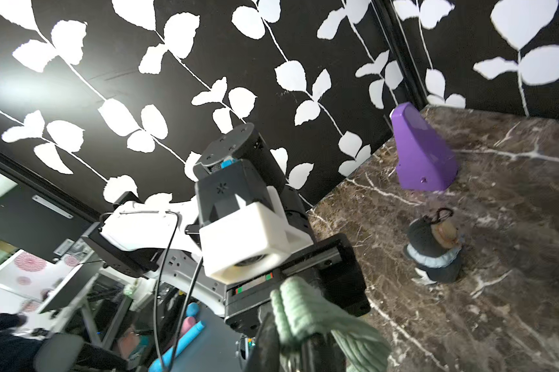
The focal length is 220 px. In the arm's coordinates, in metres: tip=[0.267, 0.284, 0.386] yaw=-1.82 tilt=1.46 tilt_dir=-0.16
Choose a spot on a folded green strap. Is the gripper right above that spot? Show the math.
Folded green strap: pixel (302, 311)
Spot straight below the gripper: below the picture
Gap right in the picture ≈ 0.012 m
Gap up in the picture ≈ -0.004 m
Picture right, in the arm's axes = (cos(yaw), sin(yaw)) = (cos(-1.82), sin(-1.82)) = (-0.247, -0.969)
Picture up, in the arm's axes = (-sin(yaw), cos(yaw)) = (0.969, -0.247)
Move = gap right × picture right + gap up × picture up = 0.012 × (-0.247, -0.969) + (-0.004) × (0.969, -0.247) = (-0.007, -0.011) m
New position = tip + move = (0.267, 0.284) + (-0.007, -0.011) = (0.260, 0.273) m
Length of the move = √((-0.007)² + (-0.011)²) = 0.013 m
Lined up (within 0.02 m)? 0.013 < 0.02, so yes
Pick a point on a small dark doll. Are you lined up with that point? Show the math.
Small dark doll: pixel (433, 250)
Spot straight below the gripper: below the picture
Gap right in the picture ≈ 0.083 m
Gap up in the picture ≈ 0.198 m
Picture right, in the arm's axes = (cos(yaw), sin(yaw)) = (cos(-1.82), sin(-1.82)) = (-0.247, -0.969)
Picture up, in the arm's axes = (-sin(yaw), cos(yaw)) = (0.969, -0.247)
Move = gap right × picture right + gap up × picture up = 0.083 × (-0.247, -0.969) + 0.198 × (0.969, -0.247) = (0.171, -0.129) m
New position = tip + move = (0.267, 0.284) + (0.171, -0.129) = (0.438, 0.155) m
Length of the move = √(0.171² + (-0.129)²) = 0.214 m
Lined up (within 0.02 m)? 0.214 ≥ 0.02, so no
